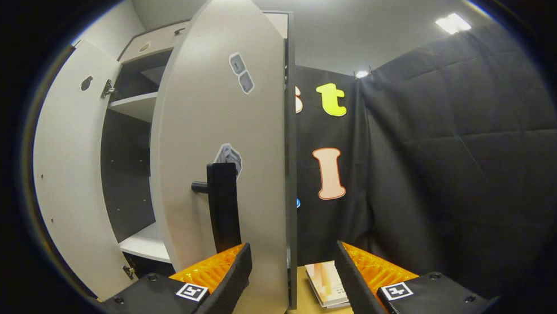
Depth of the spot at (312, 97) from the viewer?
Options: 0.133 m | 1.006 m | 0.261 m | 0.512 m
1.006 m
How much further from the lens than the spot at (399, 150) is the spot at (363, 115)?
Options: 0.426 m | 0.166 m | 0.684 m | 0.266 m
0.266 m
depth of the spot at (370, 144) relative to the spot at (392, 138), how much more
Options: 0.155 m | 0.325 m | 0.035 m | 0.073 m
0.155 m
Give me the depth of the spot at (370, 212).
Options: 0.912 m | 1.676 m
0.912 m
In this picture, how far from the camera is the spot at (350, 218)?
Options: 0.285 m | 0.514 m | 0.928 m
0.928 m
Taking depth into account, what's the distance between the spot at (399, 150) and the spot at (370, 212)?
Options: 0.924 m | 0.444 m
0.444 m
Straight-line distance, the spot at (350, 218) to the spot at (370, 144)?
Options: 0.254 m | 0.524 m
0.524 m
